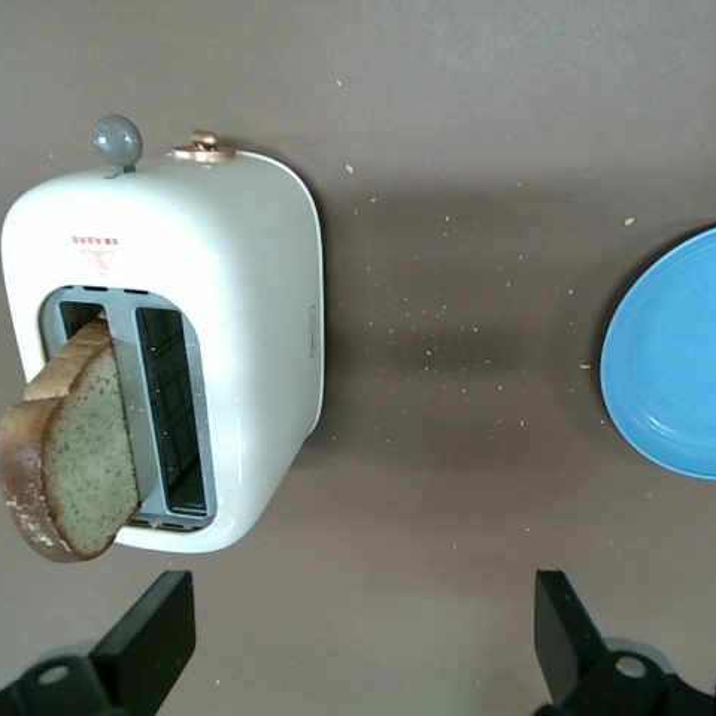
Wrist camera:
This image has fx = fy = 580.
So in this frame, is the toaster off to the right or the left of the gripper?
left
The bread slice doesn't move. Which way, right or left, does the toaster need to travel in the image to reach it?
left
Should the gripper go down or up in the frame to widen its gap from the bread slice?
down
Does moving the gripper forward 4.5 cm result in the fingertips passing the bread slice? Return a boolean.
false
